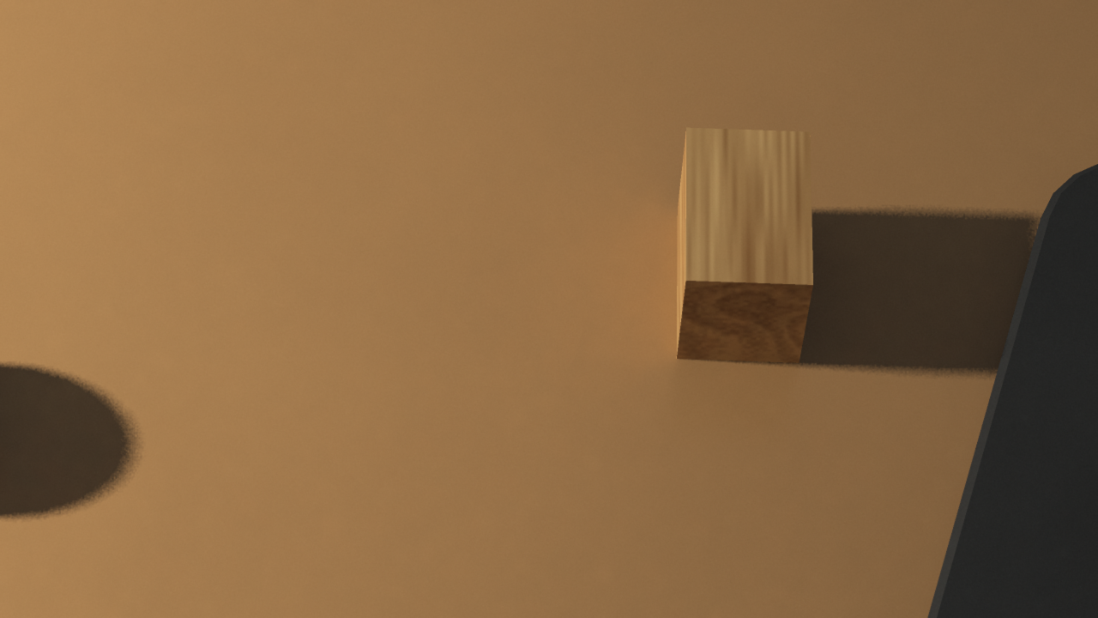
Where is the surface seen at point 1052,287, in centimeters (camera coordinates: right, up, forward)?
(12.3, 0.5, 80.2)

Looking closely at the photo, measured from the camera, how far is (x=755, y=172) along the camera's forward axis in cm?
78.5

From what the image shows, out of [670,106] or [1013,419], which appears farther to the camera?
[670,106]

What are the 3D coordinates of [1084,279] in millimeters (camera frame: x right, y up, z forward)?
(131, 7, 803)

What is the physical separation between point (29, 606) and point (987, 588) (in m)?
0.222

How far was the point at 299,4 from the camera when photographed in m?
0.852

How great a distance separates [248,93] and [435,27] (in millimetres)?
52

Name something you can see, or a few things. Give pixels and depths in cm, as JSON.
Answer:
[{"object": "block", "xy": [744, 245], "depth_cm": 77.4}]

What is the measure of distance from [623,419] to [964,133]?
0.122 m

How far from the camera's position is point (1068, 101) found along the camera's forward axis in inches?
33.16

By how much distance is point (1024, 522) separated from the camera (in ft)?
2.522

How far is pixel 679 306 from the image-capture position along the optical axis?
2.602 ft

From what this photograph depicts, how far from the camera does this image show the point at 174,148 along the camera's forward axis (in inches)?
32.60

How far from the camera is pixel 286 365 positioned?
2.614 ft

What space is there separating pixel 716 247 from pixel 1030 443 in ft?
0.290

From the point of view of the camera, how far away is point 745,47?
84.8 cm
